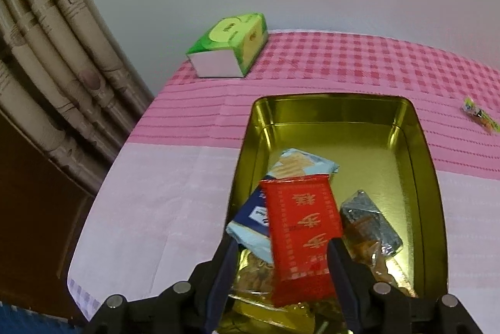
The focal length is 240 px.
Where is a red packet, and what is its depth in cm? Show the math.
Pixel: (301, 207)
Edges: (271, 243), (341, 236)
Size in pixels = √((341 − 271)² + (243 − 236)²) = 70 px
True size ≈ 4.9 cm
Depth = focal length × true size / size in pixels = 240 × 4.9 / 70 = 16.8 cm
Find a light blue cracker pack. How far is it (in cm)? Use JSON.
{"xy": [248, 228], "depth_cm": 18.1}
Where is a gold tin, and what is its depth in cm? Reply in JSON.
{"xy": [374, 136], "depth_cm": 25.9}
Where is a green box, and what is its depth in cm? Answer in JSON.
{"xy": [228, 49], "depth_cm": 31.2}
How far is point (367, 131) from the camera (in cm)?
26.3
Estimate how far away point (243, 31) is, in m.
0.329
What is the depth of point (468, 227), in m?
0.187
